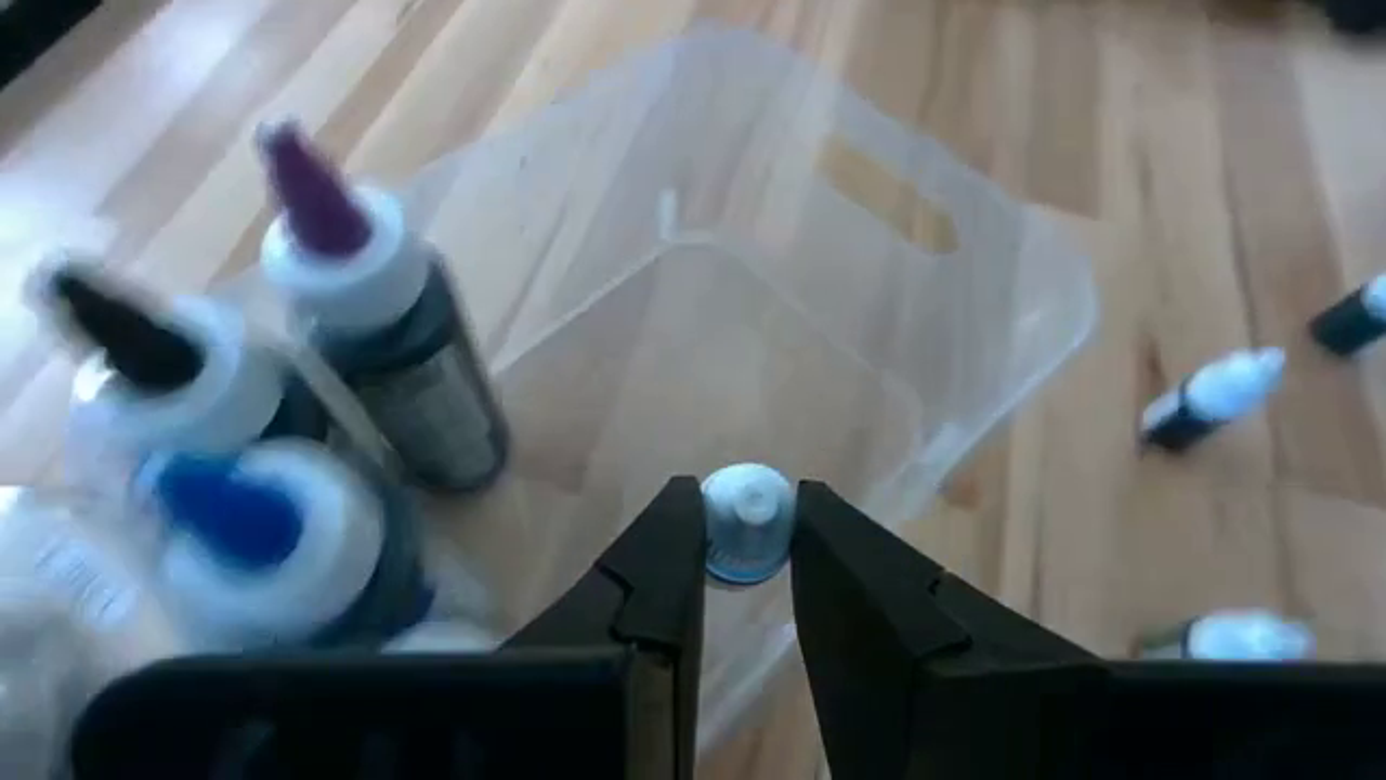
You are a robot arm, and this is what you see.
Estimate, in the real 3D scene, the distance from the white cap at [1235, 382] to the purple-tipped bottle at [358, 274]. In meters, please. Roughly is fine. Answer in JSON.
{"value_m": 0.25}
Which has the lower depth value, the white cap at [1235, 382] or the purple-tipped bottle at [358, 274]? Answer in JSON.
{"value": "purple-tipped bottle"}
